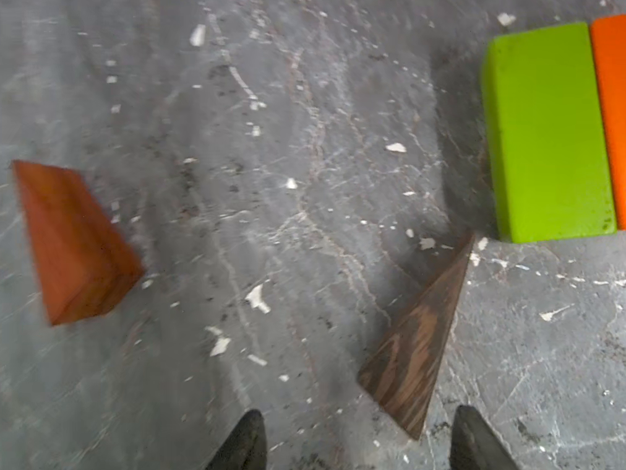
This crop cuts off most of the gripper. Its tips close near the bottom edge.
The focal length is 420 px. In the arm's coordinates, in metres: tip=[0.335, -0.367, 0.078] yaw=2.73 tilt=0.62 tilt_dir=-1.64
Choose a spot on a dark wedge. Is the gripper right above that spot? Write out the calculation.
Dark wedge: pixel (414, 342)
Where the gripper would land: (382, 390)
Offset right in the picture ≈ 0.010 m
Offset up in the picture ≈ 0.014 m
Picture right, in the arm's axes = (cos(yaw), sin(yaw)) = (cos(2.73), sin(2.73)) = (-0.916, 0.400)
Picture up, in the arm's axes = (-sin(yaw), cos(yaw)) = (-0.400, -0.916)
Move = offset right * picture right + offset up * picture up = 0.010 * (-0.916, 0.400) + 0.014 * (-0.400, -0.916) = (-0.015, -0.009) m
Goal = tip + move = (0.335, -0.367) + (-0.015, -0.009) = (0.320, -0.376) m
Distance to move = sqrt((-0.015)^2 + (-0.009)^2) = 0.017 m
Lined up (within 0.02 m)? 0.017 < 0.02, so yes
